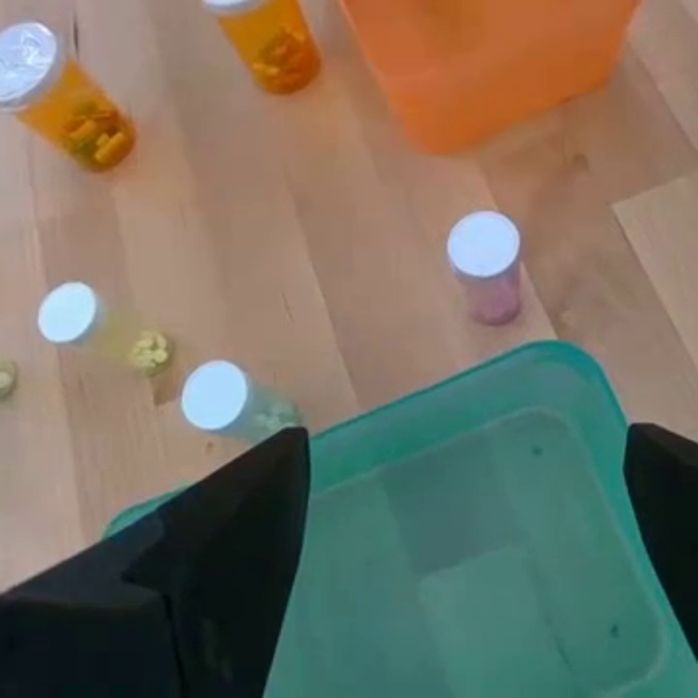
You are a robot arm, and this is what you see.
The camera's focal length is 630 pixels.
Question: If the teal bin at (x=477, y=584) were pushed directly toward the centre of the photo, which way would it move in the image, left or right?
Answer: left

Question: If you kept only the pixel columns with index below width / 2, would the part of the teal bin at (x=477, y=584) still be visible?
Answer: no

